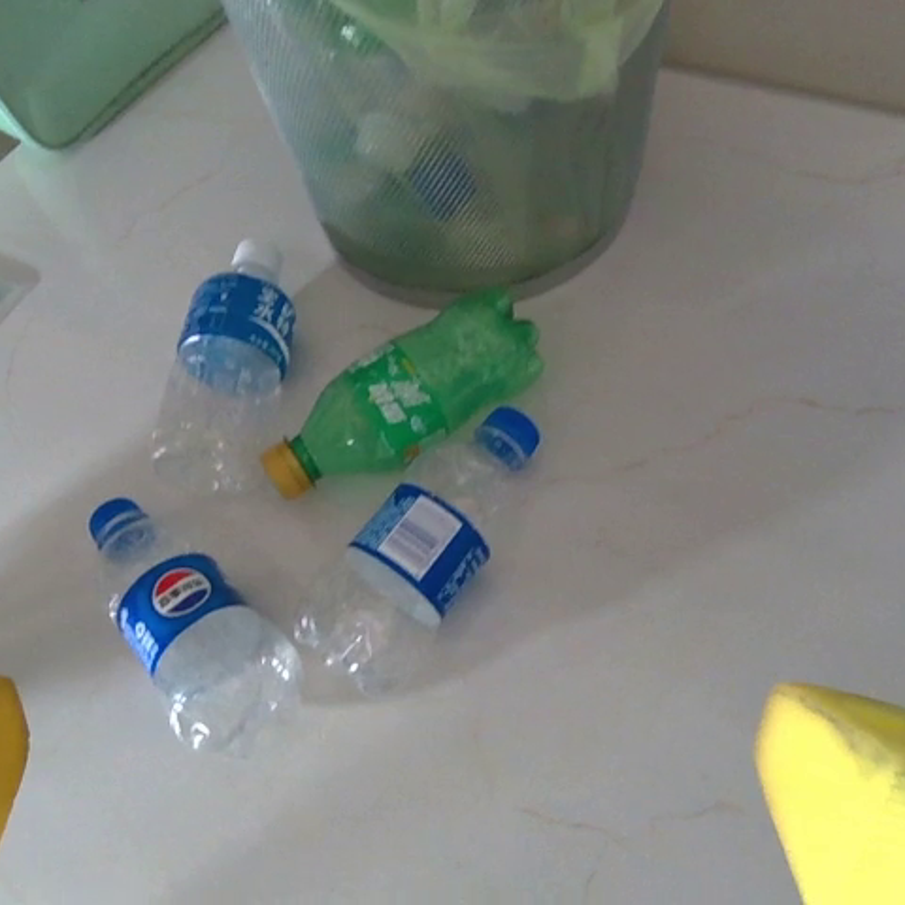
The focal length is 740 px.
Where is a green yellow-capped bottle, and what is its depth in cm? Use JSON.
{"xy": [404, 393], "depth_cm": 37.4}
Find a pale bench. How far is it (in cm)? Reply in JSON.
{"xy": [762, 472], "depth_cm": 37.6}
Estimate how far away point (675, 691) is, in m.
0.34
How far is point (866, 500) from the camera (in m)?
0.36
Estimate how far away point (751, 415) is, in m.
0.39
